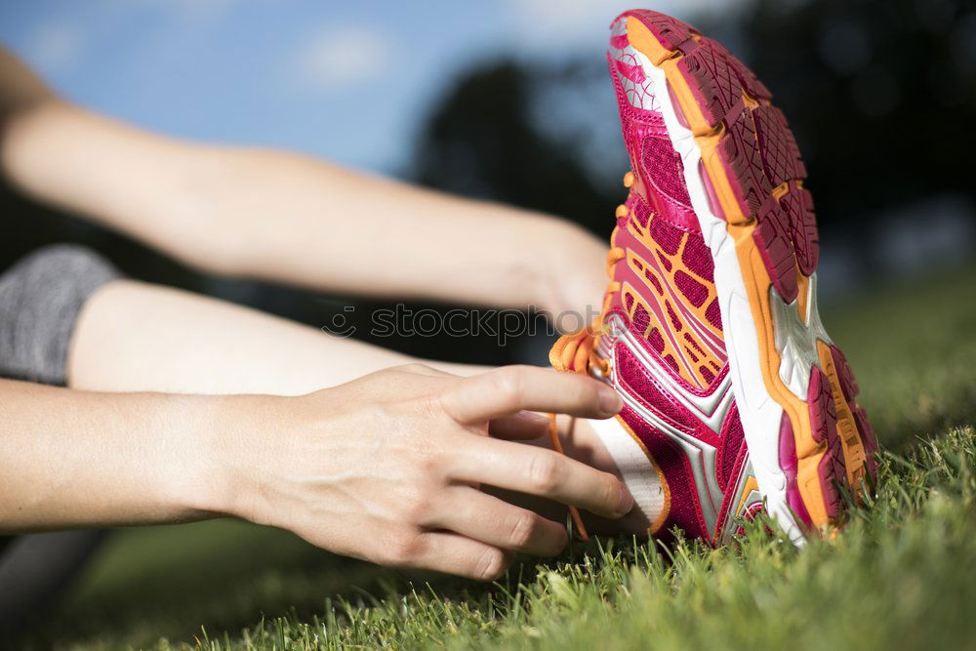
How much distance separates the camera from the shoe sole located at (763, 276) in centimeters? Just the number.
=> 53
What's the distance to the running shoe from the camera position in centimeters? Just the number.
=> 55
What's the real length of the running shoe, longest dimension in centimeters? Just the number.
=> 26
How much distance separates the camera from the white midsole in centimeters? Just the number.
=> 54
